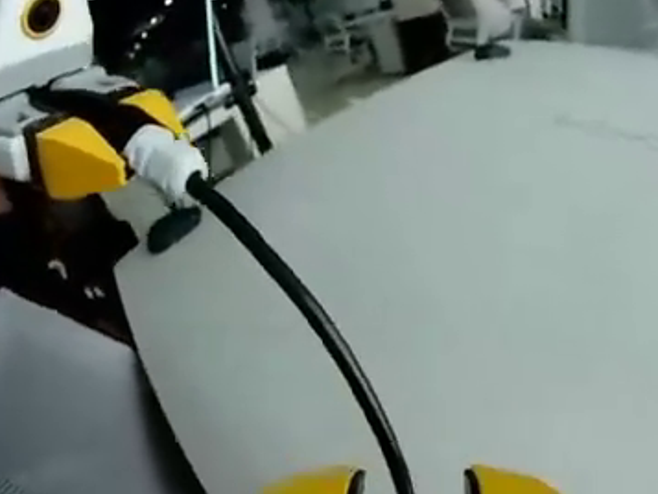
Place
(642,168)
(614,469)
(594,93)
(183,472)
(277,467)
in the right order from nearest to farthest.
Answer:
(614,469) < (277,467) < (183,472) < (642,168) < (594,93)

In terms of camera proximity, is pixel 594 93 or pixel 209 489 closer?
pixel 209 489

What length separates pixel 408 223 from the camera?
375 millimetres

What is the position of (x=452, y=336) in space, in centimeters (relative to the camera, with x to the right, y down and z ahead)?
(8.3, 6.1, 25.1)

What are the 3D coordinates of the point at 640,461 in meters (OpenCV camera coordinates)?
(0.157, 0.111, 0.130)

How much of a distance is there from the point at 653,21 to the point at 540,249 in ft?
3.16

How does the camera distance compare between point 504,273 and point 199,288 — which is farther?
point 199,288

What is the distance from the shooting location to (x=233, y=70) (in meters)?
0.72

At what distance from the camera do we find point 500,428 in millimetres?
185

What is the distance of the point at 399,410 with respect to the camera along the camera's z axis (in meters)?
0.22

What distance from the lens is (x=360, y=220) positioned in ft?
1.35

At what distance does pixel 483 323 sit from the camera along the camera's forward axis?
9.81 inches

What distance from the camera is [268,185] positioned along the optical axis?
1.930ft

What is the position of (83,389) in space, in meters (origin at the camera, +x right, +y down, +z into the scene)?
(-0.229, 0.119, 0.287)

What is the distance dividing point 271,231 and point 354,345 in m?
0.23

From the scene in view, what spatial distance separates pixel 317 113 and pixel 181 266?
10.642ft

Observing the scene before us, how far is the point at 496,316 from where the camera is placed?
0.25 metres

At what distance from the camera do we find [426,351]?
9.82 inches

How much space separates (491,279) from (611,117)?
1.245 ft

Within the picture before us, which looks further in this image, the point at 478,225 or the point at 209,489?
the point at 478,225

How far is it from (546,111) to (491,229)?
0.31 metres

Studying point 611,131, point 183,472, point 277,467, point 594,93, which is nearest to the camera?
point 277,467

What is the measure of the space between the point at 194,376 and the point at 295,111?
1975 mm
